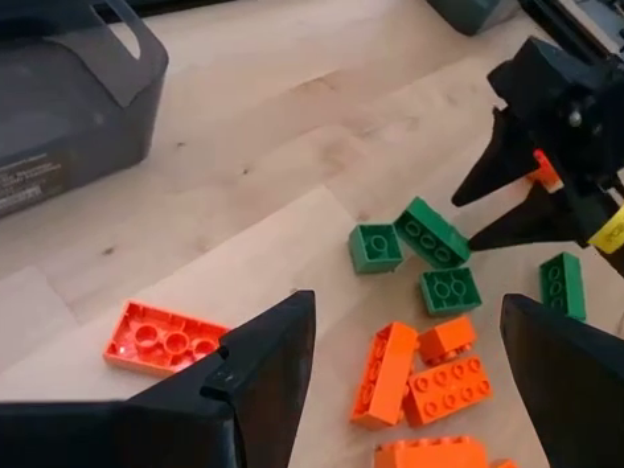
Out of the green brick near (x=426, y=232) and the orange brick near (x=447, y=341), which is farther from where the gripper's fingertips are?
The green brick.
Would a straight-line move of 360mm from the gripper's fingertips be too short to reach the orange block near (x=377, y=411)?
No.
